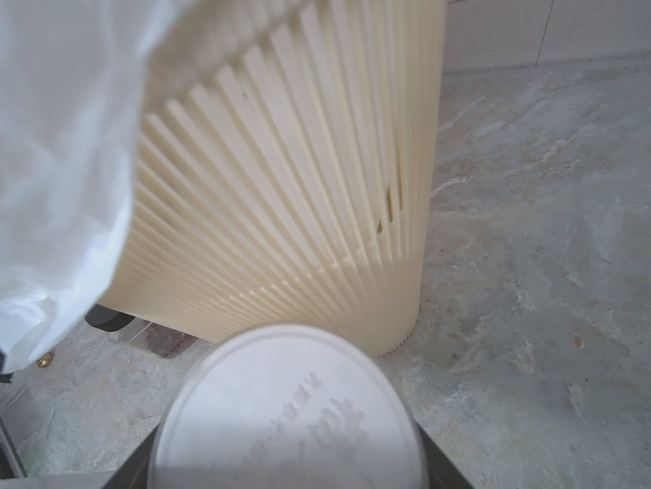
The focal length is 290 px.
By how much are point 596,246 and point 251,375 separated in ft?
1.107

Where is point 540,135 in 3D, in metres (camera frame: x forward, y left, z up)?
(0.365, -0.235, 0.112)

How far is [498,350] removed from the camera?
0.886 ft

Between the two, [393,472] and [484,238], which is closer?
[393,472]

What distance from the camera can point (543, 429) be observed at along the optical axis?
237mm

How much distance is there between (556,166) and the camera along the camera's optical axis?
341 millimetres

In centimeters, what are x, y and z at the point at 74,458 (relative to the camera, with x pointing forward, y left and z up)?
(33.1, 33.2, -26.4)

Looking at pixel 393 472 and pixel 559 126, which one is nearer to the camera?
pixel 393 472

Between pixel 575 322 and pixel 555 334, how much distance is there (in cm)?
1.8

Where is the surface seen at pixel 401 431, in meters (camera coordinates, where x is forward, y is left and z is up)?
(0.069, -0.017, -0.041)

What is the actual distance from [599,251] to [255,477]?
0.341m

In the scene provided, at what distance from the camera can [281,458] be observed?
6.4 centimetres

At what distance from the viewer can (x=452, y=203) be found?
354 mm

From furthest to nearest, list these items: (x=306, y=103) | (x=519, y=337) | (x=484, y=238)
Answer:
1. (x=484, y=238)
2. (x=519, y=337)
3. (x=306, y=103)

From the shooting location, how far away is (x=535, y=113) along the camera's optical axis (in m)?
0.381

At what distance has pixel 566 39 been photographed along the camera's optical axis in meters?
0.411

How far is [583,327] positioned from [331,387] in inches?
11.14

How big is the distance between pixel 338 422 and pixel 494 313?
0.264 m

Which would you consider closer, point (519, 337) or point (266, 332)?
point (266, 332)

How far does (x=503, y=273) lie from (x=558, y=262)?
4.3 centimetres

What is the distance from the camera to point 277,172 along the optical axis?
7.4cm

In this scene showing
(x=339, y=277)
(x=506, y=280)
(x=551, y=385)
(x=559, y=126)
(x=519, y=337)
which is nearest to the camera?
(x=339, y=277)

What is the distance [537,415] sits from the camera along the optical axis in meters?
0.242
